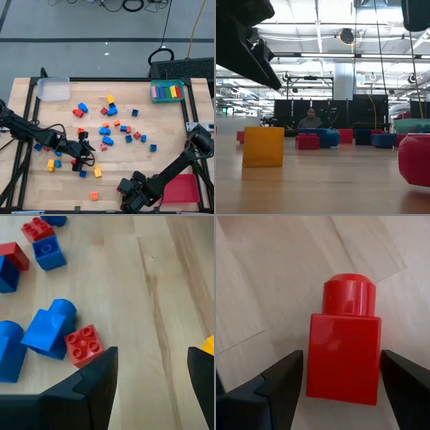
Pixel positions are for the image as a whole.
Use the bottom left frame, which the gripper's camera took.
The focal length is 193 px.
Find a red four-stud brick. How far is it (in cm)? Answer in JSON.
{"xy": [84, 344], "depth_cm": 18.6}
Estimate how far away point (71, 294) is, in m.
0.24
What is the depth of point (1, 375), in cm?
17.3
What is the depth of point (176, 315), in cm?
21.5
